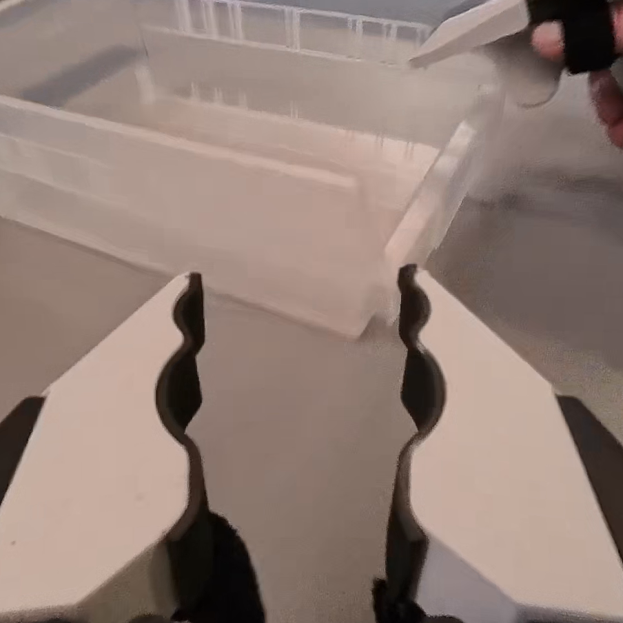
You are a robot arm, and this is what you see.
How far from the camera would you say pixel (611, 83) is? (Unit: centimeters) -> 31.7
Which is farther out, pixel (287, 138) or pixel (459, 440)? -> pixel (287, 138)
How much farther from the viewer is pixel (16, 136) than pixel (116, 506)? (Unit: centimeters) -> 21.0
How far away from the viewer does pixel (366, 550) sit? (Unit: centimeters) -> 21.2
